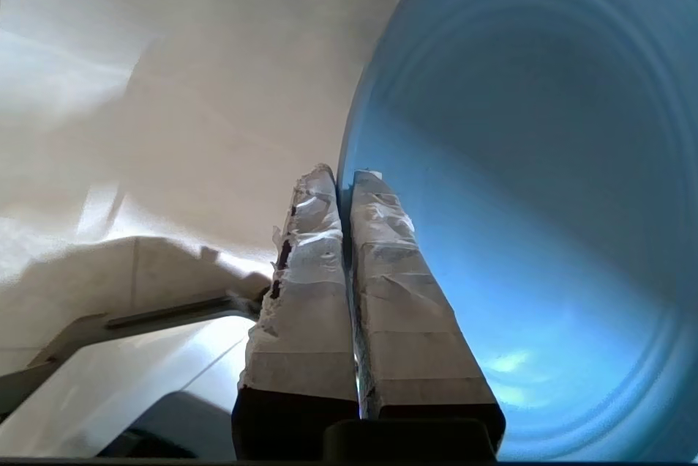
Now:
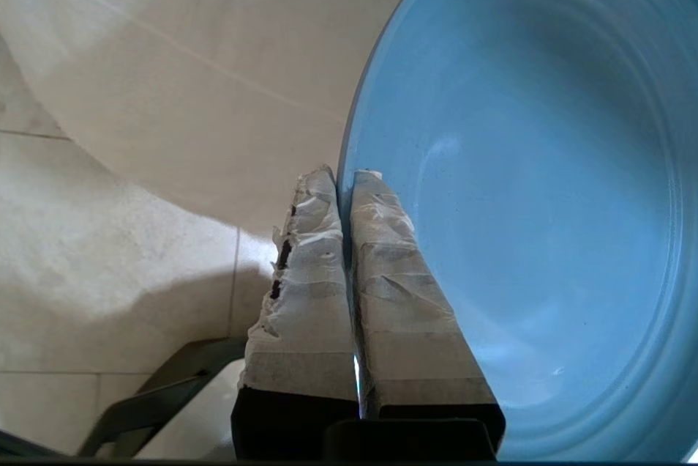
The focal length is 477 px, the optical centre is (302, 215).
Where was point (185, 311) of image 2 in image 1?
[82, 282]
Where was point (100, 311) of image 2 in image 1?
out of view
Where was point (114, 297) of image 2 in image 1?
out of view
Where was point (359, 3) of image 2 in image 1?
out of view
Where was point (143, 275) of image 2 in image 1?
[32, 243]
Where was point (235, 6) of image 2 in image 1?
out of view
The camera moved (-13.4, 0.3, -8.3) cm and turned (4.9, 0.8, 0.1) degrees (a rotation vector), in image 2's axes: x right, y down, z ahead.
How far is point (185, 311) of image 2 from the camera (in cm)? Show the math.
In image 1: (82, 282)
Lens distortion: small
Without the rotation = (82, 282) rotated by (-4.9, -0.8, -0.1) degrees = (70, 325)
Parallax in x = 70 - 185 = -115 px
Pixels from centre = 70 - 302 = -232 px
Depth = (focal length × move right - pixels from centre × move ahead) / parallax = (477 × (-13.4) - (-232) × (-8.3)) / (-115) = (-6391.8 - 1925.6) / (-115) = -8317.4 / (-115) = 72.3 cm
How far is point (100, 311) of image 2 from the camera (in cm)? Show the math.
In image 1: out of view, so can't triangulate
Depth by eye ≈ 68.9 cm
